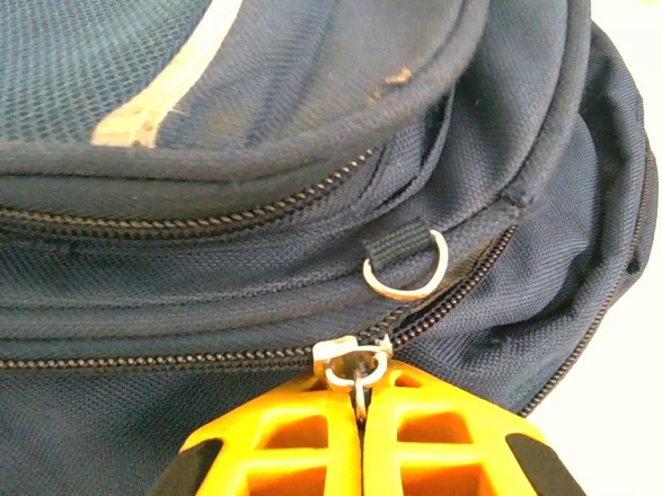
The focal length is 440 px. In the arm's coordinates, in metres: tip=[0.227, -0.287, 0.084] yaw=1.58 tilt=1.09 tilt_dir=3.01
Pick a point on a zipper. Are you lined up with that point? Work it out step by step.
Zipper: pixel (26, 222)
Where the gripper would land if lowered straight down: (360, 382)
Offset right in the image ≈ -0.065 m
Offset up in the image ≈ 0.018 m
Image right, in the arm's axes = (cos(yaw), sin(yaw)) = (cos(1.58), sin(1.58)) = (-0.009, 1.000)
Image up, in the arm's axes = (-sin(yaw), cos(yaw)) = (-1.000, -0.009)
Move = offset right · image right + offset up · image up = -0.065 · (-0.009, 1.000) + 0.018 · (-1.000, -0.009) = (-0.017, -0.065) m
New position = tip + move = (0.227, -0.287) + (-0.017, -0.065) = (0.210, -0.352) m
Distance to move = √((-0.017)² + (-0.065)²) = 0.067 m
Lined up (within 0.02 m)? 0.067 ≥ 0.02, so no
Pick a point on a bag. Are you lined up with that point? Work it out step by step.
Bag: pixel (227, 130)
Where the gripper would land if lowered straight down: (360, 382)
Offset right in the image ≈ -0.034 m
Offset up in the image ≈ 0.032 m
Image right, in the arm's axes = (cos(yaw), sin(yaw)) = (cos(1.58), sin(1.58)) = (-0.009, 1.000)
Image up, in the arm's axes = (-sin(yaw), cos(yaw)) = (-1.000, -0.009)
Move = offset right · image right + offset up · image up = -0.034 · (-0.009, 1.000) + 0.032 · (-1.000, -0.009) = (-0.032, -0.034) m
New position = tip + move = (0.227, -0.287) + (-0.032, -0.034) = (0.195, -0.321) m
Distance to move = √((-0.032)² + (-0.034)²) = 0.047 m
Lined up (within 0.02 m)? 0.047 ≥ 0.02, so no
